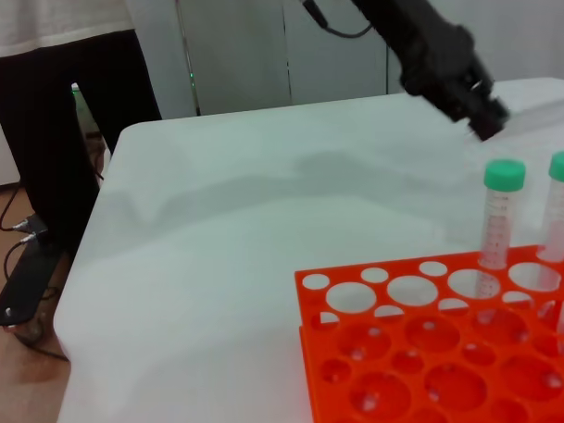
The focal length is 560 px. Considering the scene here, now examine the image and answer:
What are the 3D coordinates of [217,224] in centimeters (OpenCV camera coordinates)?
(-6.0, 1.2, 51.6)

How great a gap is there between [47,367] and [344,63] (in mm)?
1259

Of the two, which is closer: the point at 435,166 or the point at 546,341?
the point at 546,341

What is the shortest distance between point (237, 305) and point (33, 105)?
963 millimetres

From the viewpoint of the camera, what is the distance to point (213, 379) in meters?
0.36

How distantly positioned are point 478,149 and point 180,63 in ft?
4.59

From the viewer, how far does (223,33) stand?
179.5cm

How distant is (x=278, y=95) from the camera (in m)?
1.91

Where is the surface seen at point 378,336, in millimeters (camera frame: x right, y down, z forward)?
(52, 68, 302)

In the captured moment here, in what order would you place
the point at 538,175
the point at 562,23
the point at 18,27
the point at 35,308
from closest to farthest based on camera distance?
1. the point at 538,175
2. the point at 562,23
3. the point at 18,27
4. the point at 35,308

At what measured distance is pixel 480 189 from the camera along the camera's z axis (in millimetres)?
548

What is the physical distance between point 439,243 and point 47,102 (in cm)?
100.5

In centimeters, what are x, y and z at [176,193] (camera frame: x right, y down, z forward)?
(-10.7, -1.8, 57.1)

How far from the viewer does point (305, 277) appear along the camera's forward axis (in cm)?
33.8

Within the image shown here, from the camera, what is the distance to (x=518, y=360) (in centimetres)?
28.3

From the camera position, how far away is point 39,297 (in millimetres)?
1564

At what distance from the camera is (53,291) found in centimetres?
171.7

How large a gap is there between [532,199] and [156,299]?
353 mm

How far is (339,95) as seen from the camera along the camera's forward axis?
1.90 m

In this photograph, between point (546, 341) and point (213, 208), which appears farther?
point (213, 208)

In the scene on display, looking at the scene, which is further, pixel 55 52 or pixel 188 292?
pixel 55 52

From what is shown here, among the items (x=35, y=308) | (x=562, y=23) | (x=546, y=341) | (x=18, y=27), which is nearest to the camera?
(x=546, y=341)

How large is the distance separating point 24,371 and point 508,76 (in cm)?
134.7
